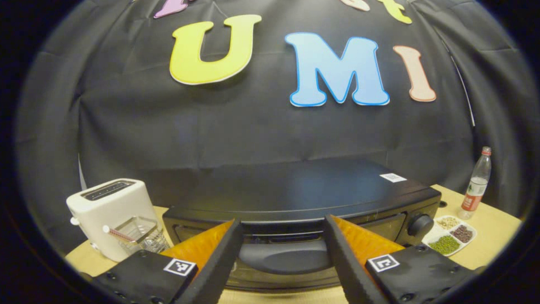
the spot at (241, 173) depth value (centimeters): 36
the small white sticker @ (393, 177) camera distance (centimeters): 25
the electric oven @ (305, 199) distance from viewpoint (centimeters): 22
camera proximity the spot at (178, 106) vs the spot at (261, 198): spot at (261, 198)
